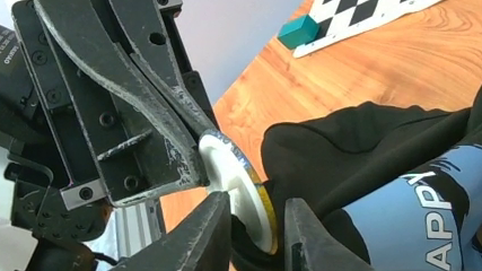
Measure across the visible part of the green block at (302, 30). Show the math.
True size ~ 5.0 cm
Edges: (281, 41), (316, 24)
Size in the image = sqrt((316 - 281)**2 + (41 - 24)**2) = 39 px
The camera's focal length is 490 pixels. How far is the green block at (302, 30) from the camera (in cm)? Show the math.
Distance = focal length * true size / size in the image = 490 * 5.0 / 39 = 62.8 cm
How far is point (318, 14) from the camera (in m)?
0.65
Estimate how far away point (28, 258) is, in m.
0.43
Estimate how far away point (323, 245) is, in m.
0.10
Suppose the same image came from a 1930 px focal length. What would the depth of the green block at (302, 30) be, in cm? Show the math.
Distance = focal length * true size / size in the image = 1930 * 5.0 / 39 = 247.4 cm
